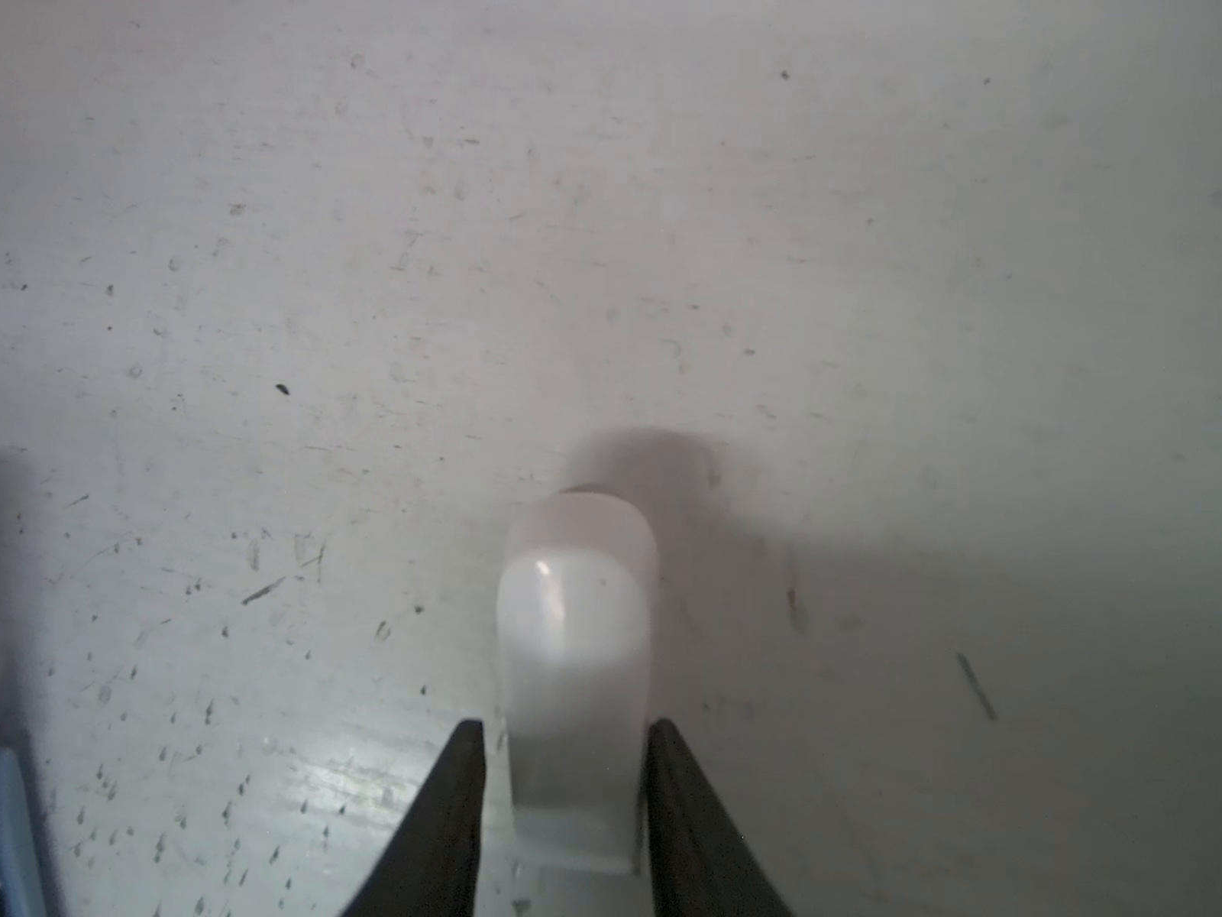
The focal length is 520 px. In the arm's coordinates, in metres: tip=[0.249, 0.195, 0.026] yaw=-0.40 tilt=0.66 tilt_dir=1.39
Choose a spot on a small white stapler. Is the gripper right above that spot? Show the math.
Small white stapler: pixel (574, 635)
Where the gripper would land: (558, 744)
Gap right in the picture ≈ 0.006 m
Gap up in the picture ≈ 0.021 m
Picture right, in the arm's axes = (cos(yaw), sin(yaw)) = (cos(-0.40), sin(-0.40)) = (0.921, -0.389)
Picture up, in the arm's axes = (-sin(yaw), cos(yaw)) = (0.389, 0.921)
Move = gap right × picture right + gap up × picture up = 0.006 × (0.921, -0.389) + 0.021 × (0.389, 0.921) = (0.014, 0.017) m
Target = tip + move = (0.249, 0.195) + (0.014, 0.017) = (0.263, 0.212) m
Length of the move = √(0.014² + 0.017²) = 0.022 m
Lined up (within 0.02 m)? 0.022 ≥ 0.02, so no
